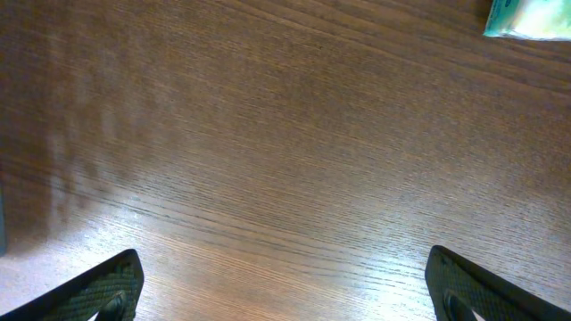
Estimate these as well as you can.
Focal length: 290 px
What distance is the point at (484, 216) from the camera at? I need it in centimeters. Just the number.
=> 19.3
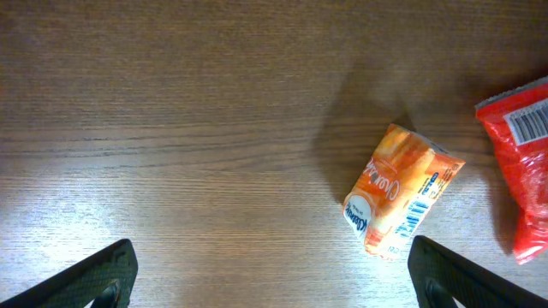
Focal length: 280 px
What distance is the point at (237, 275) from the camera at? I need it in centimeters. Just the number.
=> 23.8
